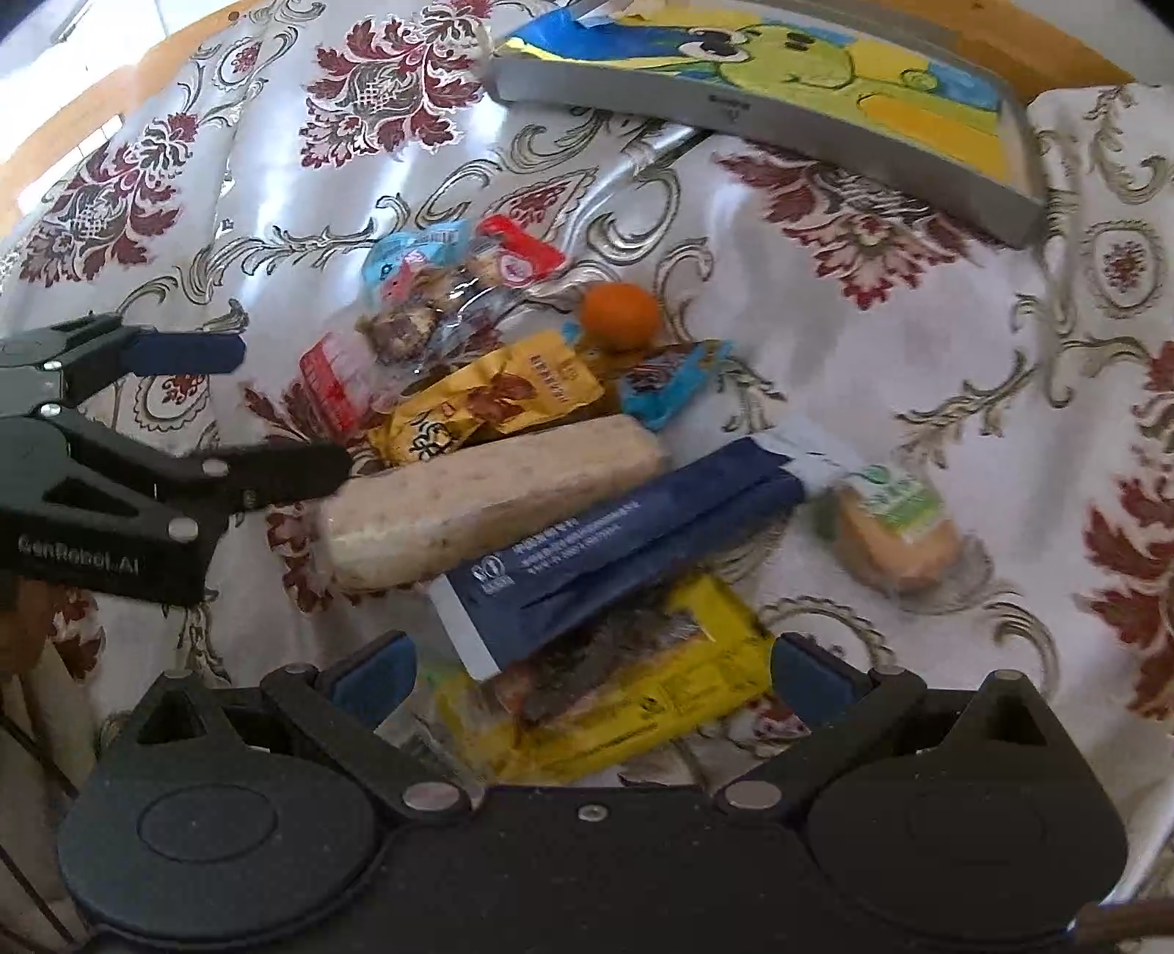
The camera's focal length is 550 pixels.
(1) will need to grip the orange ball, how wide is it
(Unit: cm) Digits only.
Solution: 3.9
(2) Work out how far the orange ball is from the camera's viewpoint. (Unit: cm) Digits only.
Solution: 24.9
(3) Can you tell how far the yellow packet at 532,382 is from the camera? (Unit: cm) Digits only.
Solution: 24.5
